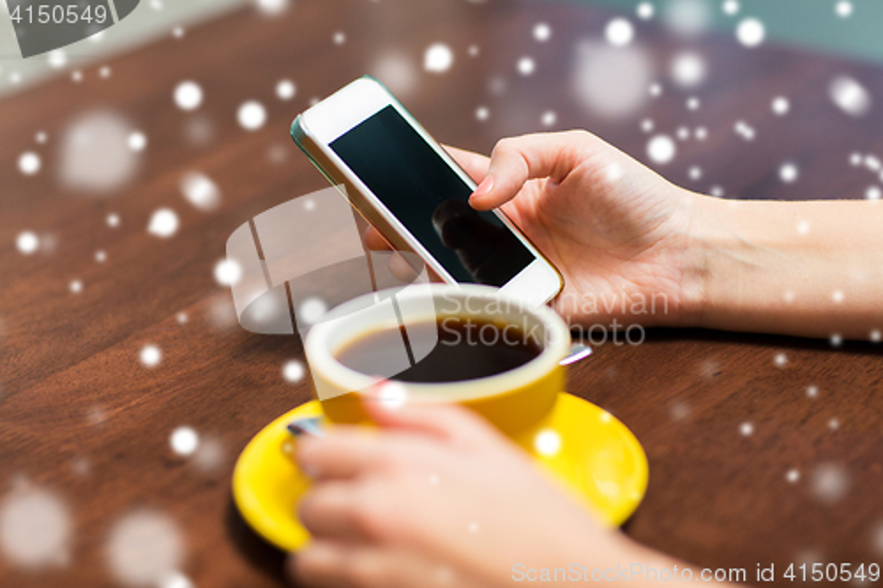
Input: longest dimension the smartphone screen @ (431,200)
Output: 9.1 centimetres
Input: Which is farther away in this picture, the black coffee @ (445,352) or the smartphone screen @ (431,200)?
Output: the smartphone screen
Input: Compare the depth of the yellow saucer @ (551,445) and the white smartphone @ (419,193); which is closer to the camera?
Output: the yellow saucer
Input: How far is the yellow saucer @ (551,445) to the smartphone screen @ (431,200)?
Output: 14.6 centimetres
